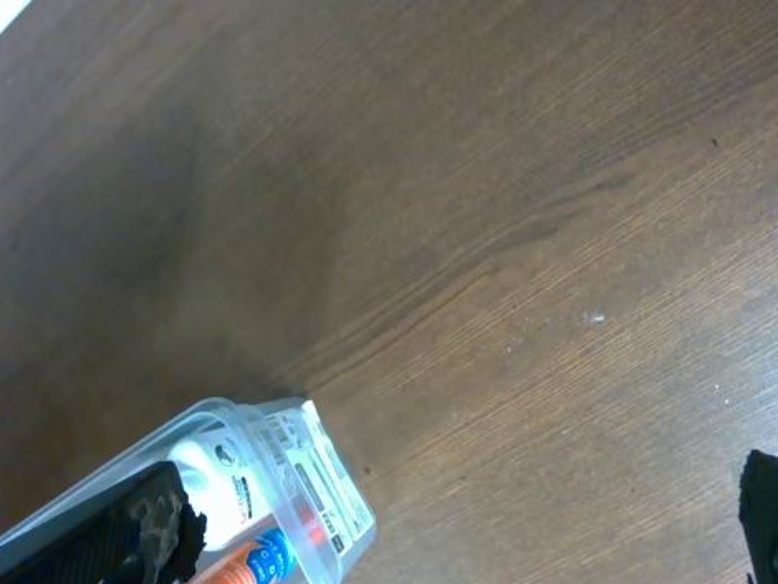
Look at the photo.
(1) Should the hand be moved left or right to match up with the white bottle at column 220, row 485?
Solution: Left
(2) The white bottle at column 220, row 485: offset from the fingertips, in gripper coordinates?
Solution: Left 12.0 cm, down 14.1 cm, forward 14.6 cm
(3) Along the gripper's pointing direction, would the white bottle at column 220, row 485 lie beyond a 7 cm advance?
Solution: Yes
